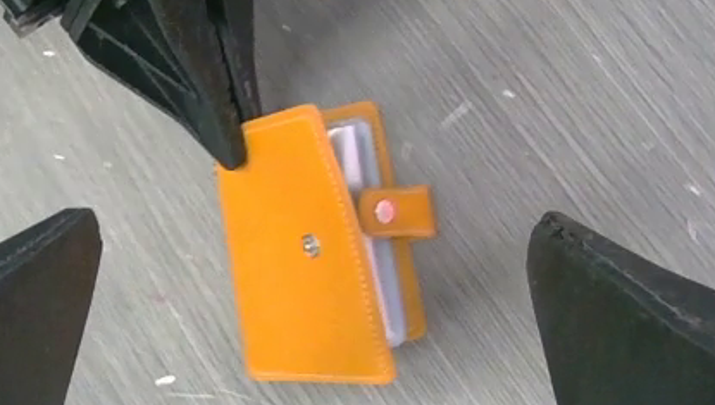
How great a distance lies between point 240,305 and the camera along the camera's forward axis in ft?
0.982

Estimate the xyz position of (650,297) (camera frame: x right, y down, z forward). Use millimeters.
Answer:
(38, 12, 101)

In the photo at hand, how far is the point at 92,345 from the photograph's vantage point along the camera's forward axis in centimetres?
32.8

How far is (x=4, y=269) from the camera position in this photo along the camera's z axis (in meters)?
0.108

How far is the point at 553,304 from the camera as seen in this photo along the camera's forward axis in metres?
0.137

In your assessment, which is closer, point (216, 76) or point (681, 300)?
point (681, 300)

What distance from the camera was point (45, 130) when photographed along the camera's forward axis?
0.335 meters

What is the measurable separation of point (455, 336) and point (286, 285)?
81mm

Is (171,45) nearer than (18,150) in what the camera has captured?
Yes

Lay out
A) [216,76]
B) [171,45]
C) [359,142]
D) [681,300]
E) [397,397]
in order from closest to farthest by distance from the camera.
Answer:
[681,300] → [171,45] → [216,76] → [359,142] → [397,397]

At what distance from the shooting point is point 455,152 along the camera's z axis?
1.071 ft

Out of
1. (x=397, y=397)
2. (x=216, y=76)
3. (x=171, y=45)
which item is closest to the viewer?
(x=171, y=45)

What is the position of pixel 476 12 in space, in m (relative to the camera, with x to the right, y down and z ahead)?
(0.053, -0.085, 0.330)

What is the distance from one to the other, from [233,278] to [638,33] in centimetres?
20.7

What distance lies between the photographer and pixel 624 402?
10.7cm

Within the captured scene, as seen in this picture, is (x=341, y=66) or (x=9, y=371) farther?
(x=341, y=66)

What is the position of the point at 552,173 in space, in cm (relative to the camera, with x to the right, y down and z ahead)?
(8.3, -1.3, 32.4)

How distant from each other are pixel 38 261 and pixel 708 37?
11.84 inches

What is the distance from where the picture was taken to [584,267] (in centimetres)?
12.2

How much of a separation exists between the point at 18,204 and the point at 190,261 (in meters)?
0.085

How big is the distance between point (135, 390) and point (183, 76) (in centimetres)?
14.7

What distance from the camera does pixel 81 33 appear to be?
26.0 centimetres
